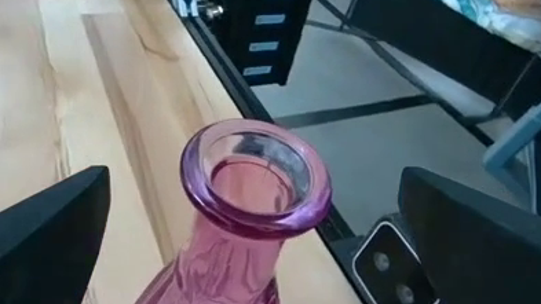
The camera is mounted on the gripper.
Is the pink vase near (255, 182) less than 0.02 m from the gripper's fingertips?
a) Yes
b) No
a) Yes
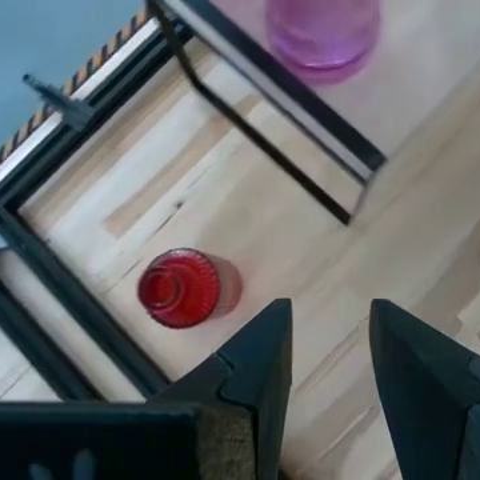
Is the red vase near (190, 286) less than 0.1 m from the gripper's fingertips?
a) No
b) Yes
a) No
